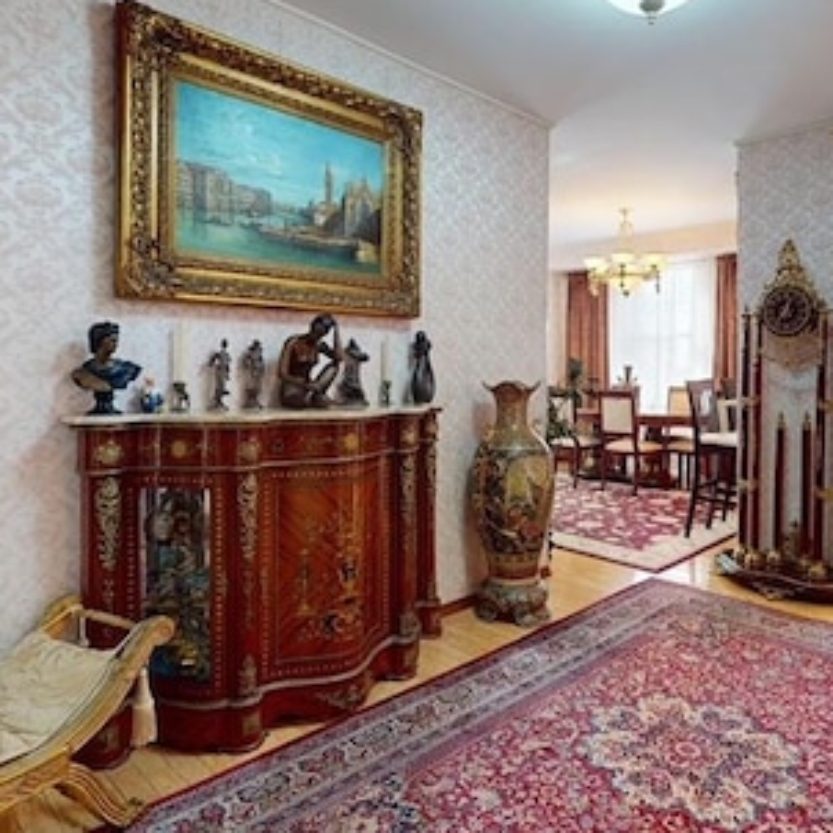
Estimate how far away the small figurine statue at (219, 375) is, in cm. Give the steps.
Endpoints: (221, 339), (221, 411)
Physical size: about 28.3 cm
Size in the image = 411 - 339 = 72 px
Focal length: about 650 px
Depth = focal length * physical size / size in the image = 650 * 28.3 / 72 = 255.5 cm
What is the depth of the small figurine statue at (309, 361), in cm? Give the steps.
Endpoints: (319, 313), (317, 408)
Physical size: about 38.2 cm
Size in the image = sqrt((319 - 317)^2 + (408 - 313)^2) = 95 px
Depth = focal length * physical size / size in the image = 650 * 38.2 / 95 = 261.4 cm
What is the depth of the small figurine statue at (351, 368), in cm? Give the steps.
Endpoints: (353, 337), (351, 406)
Physical size: about 30.6 cm
Size in the image = sqrt((353 - 351)^2 + (406 - 337)^2) = 69 px
Depth = focal length * physical size / size in the image = 650 * 30.6 / 69 = 288.3 cm
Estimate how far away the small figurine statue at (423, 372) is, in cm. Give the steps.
Endpoints: (423, 330), (422, 405)
Physical size: about 36.1 cm
Size in the image = sqrt((423 - 422)^2 + (405 - 330)^2) = 75 px
Depth = focal length * physical size / size in the image = 650 * 36.1 / 75 = 312.9 cm
